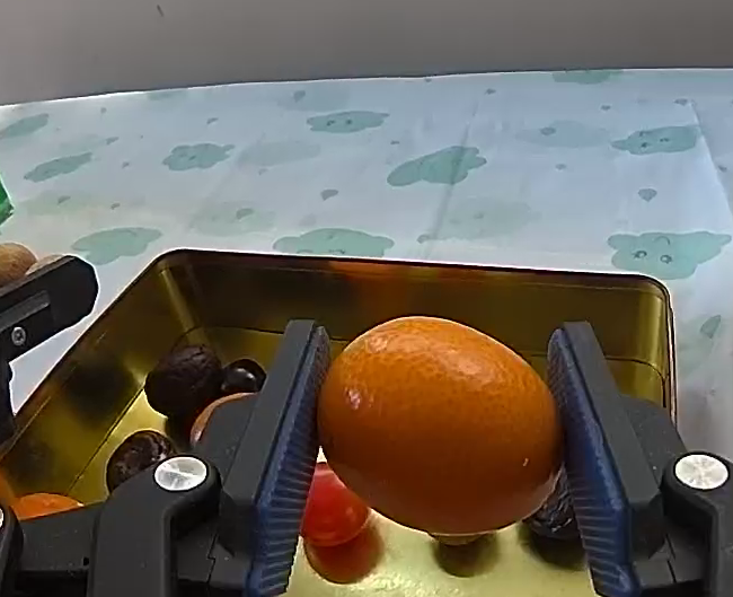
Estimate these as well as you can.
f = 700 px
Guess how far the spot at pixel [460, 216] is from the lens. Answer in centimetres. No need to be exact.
~41 cm
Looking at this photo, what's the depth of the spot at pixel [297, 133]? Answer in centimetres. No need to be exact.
~55 cm
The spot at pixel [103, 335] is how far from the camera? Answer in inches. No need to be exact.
~12 in
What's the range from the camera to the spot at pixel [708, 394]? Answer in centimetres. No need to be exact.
~26 cm
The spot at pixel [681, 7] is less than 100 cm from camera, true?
yep
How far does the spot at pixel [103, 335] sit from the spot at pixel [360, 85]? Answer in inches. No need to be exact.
~15 in
